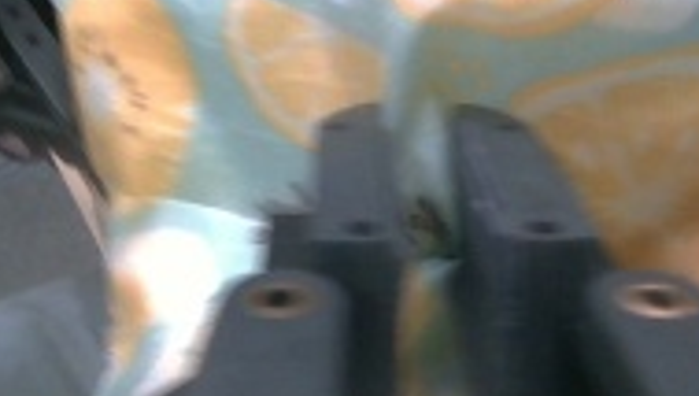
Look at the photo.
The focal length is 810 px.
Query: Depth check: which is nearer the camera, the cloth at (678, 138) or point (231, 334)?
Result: Point (231, 334) is in front.
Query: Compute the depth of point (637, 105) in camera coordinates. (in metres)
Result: Somewhere near 0.101 m.
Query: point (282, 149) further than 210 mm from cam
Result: no
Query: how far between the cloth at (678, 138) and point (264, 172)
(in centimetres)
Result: Roughly 5.8 cm.
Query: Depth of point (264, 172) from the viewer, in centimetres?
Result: 12.0 cm from the camera.
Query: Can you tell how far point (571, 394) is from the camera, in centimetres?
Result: Roughly 8.0 cm.
